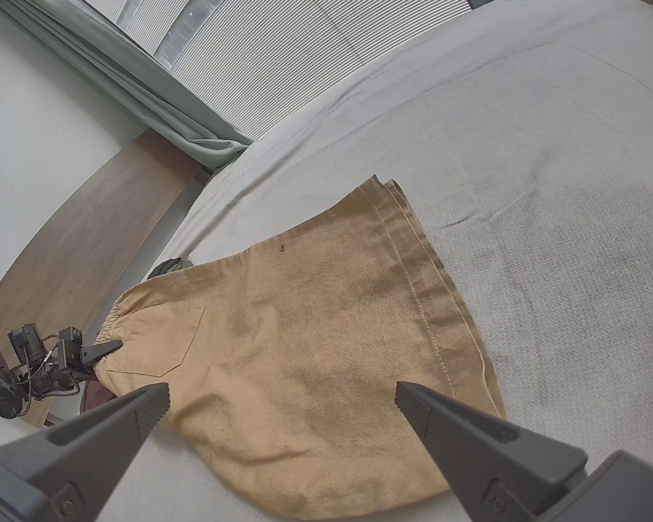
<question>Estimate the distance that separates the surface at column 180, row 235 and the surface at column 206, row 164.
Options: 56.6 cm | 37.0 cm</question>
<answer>56.6 cm</answer>
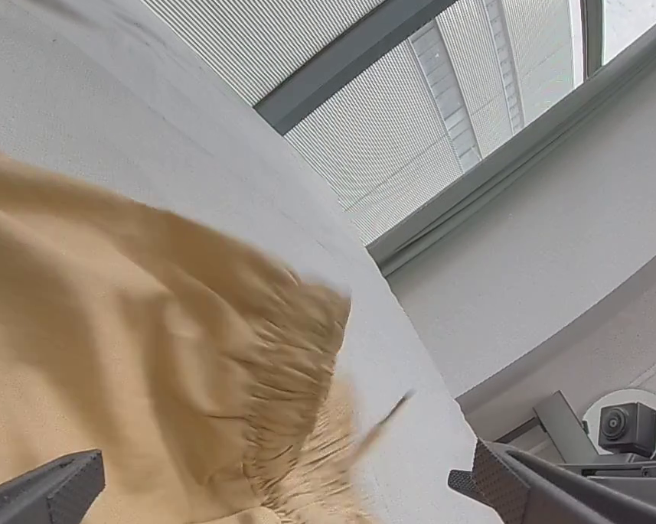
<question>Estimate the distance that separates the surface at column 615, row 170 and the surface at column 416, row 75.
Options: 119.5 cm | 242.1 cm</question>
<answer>119.5 cm</answer>
